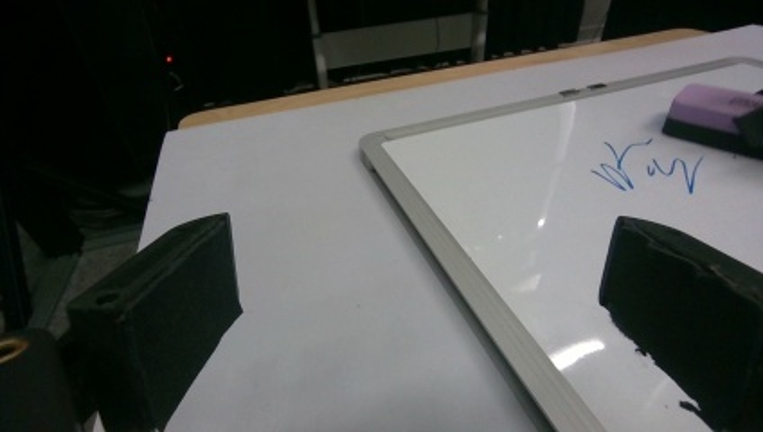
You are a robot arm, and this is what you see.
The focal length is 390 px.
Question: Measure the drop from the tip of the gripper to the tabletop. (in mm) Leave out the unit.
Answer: 88

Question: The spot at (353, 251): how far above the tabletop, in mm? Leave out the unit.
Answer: 0

